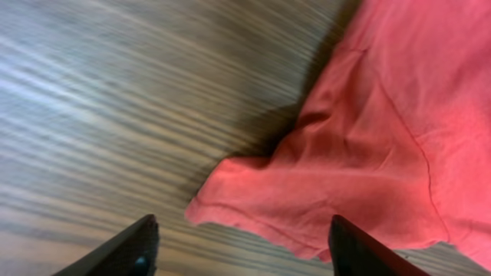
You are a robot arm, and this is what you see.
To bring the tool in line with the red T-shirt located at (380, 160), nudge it right.
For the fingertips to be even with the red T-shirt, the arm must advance 6.2cm.
